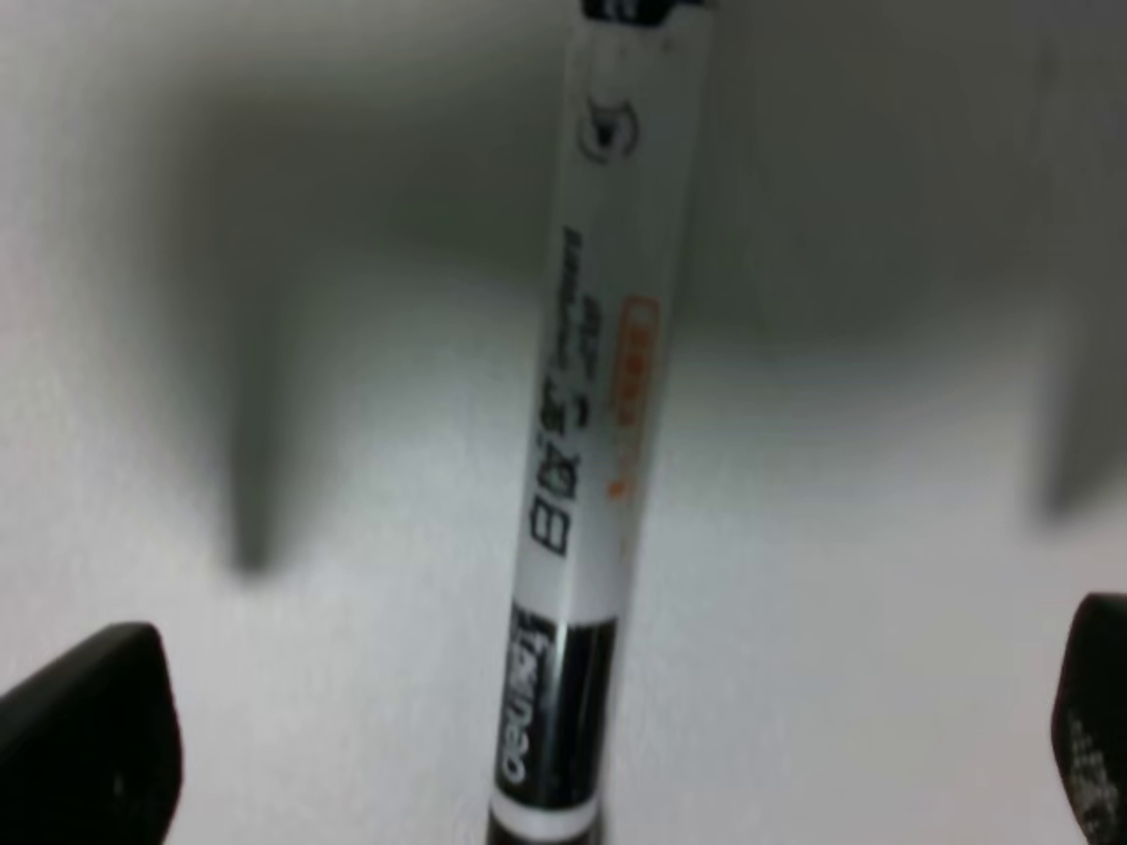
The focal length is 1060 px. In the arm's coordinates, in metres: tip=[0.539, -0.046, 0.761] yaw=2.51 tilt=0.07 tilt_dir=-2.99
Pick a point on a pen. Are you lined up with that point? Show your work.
Pen: pixel (636, 53)
Going straight down, the gripper lands at: (596, 650)
Error right in the image: about 0.004 m
Error up in the image: about 0.069 m
Image right, in the arm's axes = (cos(yaw), sin(yaw)) = (cos(2.51), sin(2.51)) = (-0.807, 0.590)
Image up, in the arm's axes = (-sin(yaw), cos(yaw)) = (-0.590, -0.807)
Move = error right * image right + error up * image up = 0.004 * (-0.807, 0.590) + 0.069 * (-0.590, -0.807) = (-0.044, -0.053) m
New position = tip + move = (0.539, -0.046) + (-0.044, -0.053) = (0.495, -0.099) m
Length of the move = sqrt((-0.044)^2 + (-0.053)^2) = 0.069 m
Lined up (within 0.02 m)? 0.069 >= 0.02, so no
